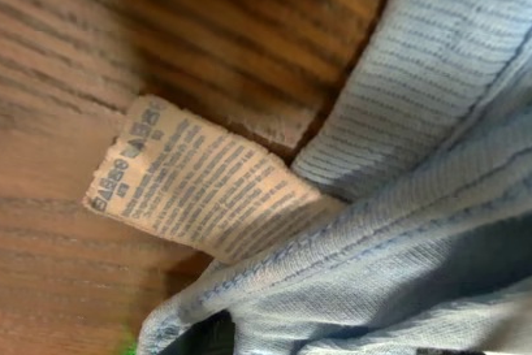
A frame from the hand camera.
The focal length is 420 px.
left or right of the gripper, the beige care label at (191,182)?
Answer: left
